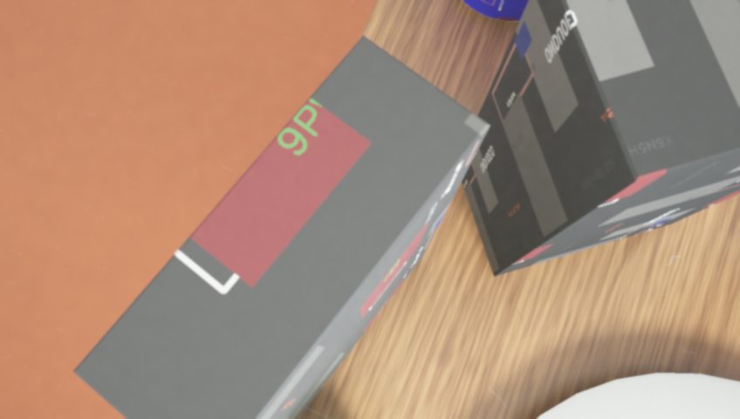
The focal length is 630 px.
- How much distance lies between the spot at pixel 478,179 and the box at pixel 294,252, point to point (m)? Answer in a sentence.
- A straight line from the spot at pixel 478,179 to the box at pixel 294,252 would be 0.178 meters long.
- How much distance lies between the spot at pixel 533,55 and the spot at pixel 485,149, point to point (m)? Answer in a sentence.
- A straight line from the spot at pixel 533,55 to the spot at pixel 485,149 would be 0.083 meters long.
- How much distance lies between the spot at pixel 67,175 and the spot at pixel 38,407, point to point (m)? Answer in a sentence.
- A straight line from the spot at pixel 67,175 to the spot at pixel 38,407 would be 0.452 meters long.
